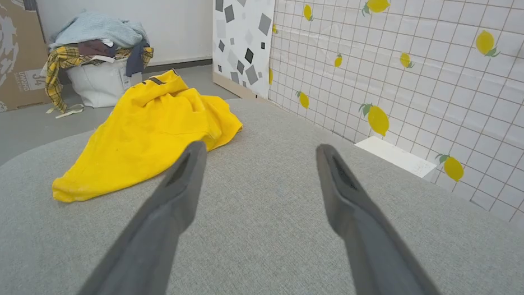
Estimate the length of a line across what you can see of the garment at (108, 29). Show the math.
Real size ≈ 39.3 cm
Edges: (59, 31), (143, 28)
Apparent size = sqrt((143 - 59)^2 + (31 - 28)^2) = 84 px
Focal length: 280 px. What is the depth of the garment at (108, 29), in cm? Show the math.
Depth = focal length * real size / apparent size = 280 * 39.3 / 84 = 131.0 cm
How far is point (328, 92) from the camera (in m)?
1.087
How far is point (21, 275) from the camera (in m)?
0.257
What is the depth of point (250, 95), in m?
1.500
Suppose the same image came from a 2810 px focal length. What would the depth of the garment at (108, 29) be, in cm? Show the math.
Depth = focal length * real size / apparent size = 2810 * 39.3 / 84 = 1314.7 cm
